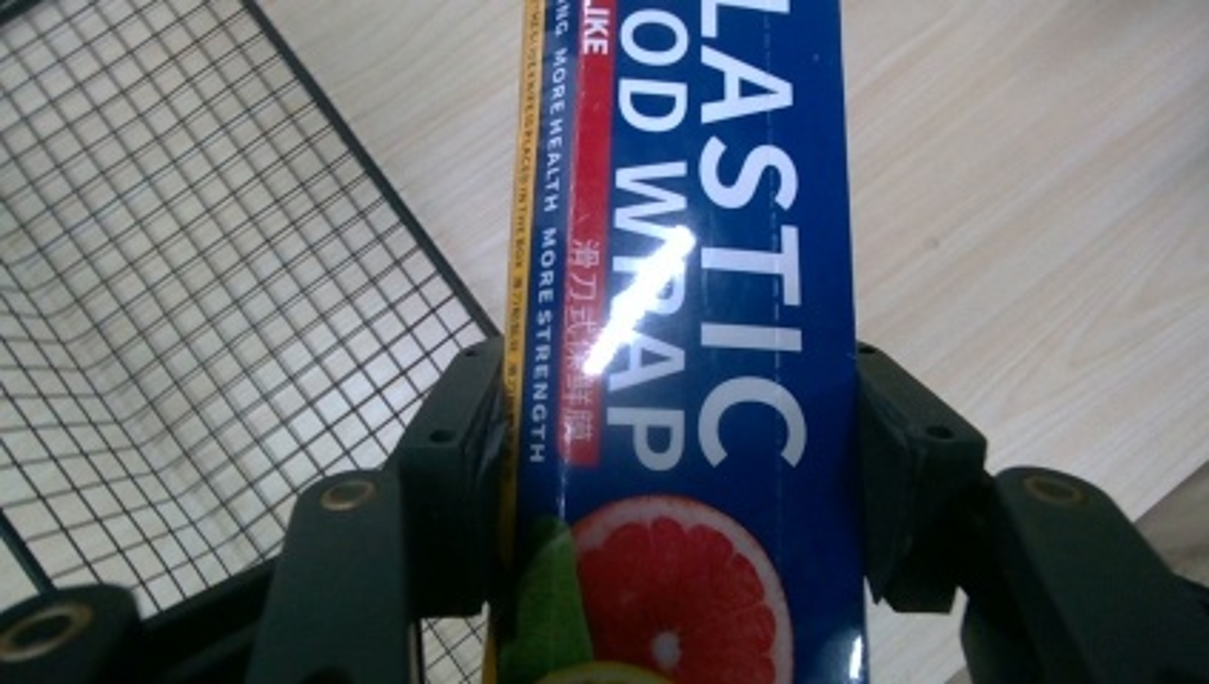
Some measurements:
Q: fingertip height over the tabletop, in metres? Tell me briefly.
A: I'd estimate 0.152 m.
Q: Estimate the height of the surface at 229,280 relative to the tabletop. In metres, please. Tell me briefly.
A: It's 0.000 m up.
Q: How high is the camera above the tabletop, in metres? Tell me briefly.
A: It's 0.265 m up.
